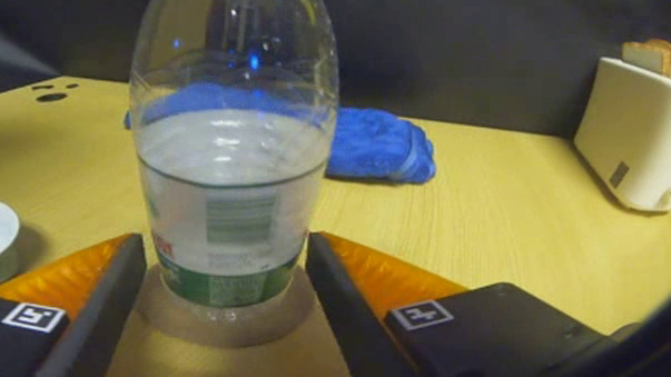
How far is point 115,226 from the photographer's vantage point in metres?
0.200

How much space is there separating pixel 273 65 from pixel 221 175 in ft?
0.122

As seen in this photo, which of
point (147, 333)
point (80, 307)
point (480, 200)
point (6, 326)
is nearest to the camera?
point (6, 326)

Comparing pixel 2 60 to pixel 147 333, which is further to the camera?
pixel 2 60

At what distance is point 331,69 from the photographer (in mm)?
98

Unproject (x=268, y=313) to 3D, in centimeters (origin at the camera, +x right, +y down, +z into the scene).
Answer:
(-2.7, 7.0, 15.1)

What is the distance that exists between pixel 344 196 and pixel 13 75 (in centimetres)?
70.1

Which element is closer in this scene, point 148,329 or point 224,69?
point 224,69

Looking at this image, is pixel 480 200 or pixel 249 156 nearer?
pixel 249 156

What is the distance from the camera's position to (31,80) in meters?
0.444

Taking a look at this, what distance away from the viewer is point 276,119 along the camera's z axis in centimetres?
9.0

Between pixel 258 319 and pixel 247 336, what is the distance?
1.1 centimetres

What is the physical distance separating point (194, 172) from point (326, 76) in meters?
0.051

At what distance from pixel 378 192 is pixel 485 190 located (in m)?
0.128

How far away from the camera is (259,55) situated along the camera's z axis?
80mm

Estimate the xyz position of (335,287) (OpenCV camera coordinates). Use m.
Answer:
(0.003, 0.041, 0.119)

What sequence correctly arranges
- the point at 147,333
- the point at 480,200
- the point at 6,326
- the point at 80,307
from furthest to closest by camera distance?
the point at 480,200
the point at 147,333
the point at 80,307
the point at 6,326

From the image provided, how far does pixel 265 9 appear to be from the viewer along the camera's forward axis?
77 millimetres

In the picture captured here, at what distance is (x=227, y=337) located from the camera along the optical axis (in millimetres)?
140

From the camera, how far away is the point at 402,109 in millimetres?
507

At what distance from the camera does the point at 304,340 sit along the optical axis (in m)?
0.152

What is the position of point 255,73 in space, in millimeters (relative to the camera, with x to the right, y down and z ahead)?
(-20, -34, 82)
